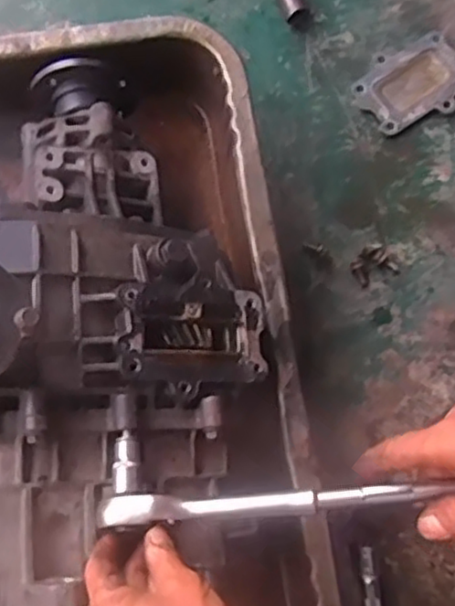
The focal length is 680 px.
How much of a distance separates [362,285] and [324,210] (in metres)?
0.087

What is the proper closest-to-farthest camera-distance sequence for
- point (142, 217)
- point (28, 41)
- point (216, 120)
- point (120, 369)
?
point (120, 369) → point (142, 217) → point (28, 41) → point (216, 120)

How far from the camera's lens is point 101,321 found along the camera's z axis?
51.7 centimetres

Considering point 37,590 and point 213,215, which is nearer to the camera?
point 37,590

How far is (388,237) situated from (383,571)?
334 mm

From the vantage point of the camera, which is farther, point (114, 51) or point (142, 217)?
point (114, 51)

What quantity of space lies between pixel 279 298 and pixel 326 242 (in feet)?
0.469

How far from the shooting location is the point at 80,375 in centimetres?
48.7

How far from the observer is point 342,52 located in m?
0.771

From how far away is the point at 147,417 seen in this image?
0.498 m

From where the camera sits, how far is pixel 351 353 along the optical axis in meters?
0.693

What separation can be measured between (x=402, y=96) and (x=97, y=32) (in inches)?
13.34

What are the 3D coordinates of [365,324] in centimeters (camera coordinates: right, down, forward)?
(14.0, 2.3, 70.9)

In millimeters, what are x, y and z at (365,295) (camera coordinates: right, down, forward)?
(143, -7, 721)

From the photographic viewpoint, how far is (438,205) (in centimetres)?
75.0

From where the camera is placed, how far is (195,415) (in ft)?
1.675

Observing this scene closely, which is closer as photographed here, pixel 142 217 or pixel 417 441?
pixel 417 441

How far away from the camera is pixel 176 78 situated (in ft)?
2.259

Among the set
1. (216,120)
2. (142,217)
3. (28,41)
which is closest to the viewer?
(142,217)

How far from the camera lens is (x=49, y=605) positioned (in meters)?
0.427

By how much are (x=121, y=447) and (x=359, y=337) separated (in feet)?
1.027

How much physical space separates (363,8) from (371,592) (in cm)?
61.4

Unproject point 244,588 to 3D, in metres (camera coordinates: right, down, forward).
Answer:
(0.015, 0.266, 0.630)
